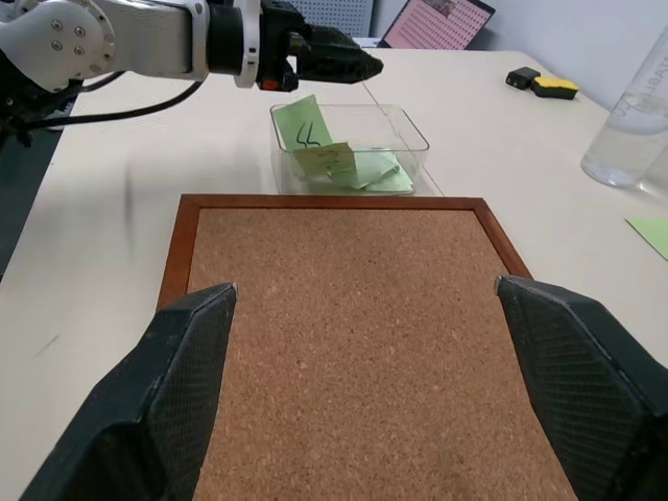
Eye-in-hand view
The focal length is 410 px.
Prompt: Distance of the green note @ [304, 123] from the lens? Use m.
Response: 0.40 metres

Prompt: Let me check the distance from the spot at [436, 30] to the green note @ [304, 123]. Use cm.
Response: 93 centimetres

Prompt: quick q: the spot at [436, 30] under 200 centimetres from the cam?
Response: yep

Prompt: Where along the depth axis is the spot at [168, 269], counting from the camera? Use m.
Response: 0.30 metres

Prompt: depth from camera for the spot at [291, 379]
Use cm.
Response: 25 centimetres

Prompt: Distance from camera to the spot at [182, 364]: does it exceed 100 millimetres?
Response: nope

